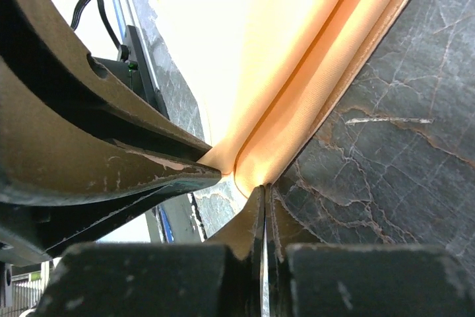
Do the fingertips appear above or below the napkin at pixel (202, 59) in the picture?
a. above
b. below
b. below

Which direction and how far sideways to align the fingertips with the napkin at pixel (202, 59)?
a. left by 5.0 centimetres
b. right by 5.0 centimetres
a. left by 5.0 centimetres

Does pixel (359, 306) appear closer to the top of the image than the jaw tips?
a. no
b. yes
a. no

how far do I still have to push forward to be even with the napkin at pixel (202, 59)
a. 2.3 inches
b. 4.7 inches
b. 4.7 inches

